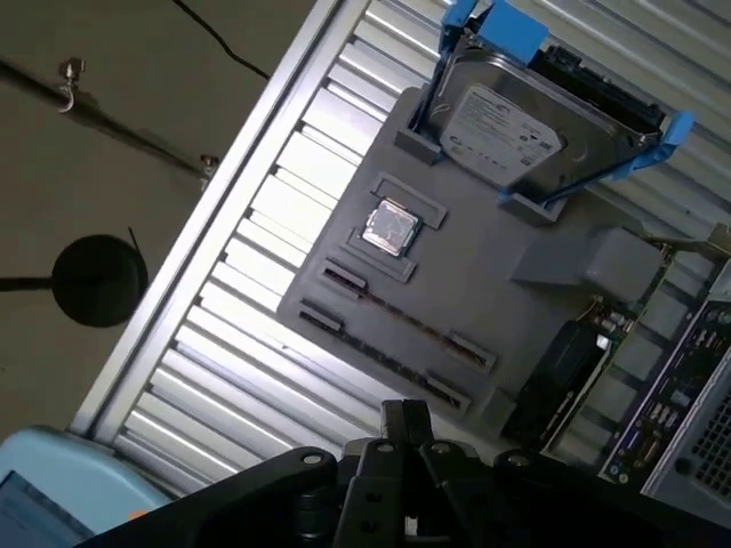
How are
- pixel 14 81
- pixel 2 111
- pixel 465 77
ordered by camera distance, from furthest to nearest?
pixel 2 111 > pixel 14 81 > pixel 465 77

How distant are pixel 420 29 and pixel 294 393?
302mm

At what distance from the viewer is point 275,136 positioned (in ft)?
1.150

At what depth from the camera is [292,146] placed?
35.0cm

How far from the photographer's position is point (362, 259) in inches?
13.30

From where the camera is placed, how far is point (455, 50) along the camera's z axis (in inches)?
8.43

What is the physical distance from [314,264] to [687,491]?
0.283 metres

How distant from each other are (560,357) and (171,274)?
0.292 meters

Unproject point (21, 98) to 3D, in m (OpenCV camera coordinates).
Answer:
(-0.895, -0.467, 1.157)

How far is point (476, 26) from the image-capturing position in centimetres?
19.6

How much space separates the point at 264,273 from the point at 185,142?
960 millimetres

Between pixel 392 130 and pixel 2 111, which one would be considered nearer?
pixel 392 130

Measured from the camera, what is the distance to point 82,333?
117.5cm

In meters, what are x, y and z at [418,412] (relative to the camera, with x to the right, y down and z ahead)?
(0.018, 0.046, 0.155)

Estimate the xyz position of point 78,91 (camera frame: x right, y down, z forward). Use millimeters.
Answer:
(-284, -184, 440)

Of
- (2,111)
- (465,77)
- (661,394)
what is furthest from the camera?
(2,111)

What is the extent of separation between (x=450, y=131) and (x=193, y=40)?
113.0cm

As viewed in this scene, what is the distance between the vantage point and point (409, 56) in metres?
0.350

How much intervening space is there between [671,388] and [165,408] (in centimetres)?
38.6

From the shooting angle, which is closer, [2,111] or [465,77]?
[465,77]

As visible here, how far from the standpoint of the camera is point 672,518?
0.087 metres

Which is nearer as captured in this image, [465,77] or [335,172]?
[465,77]

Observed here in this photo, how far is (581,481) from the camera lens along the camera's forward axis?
0.105 m
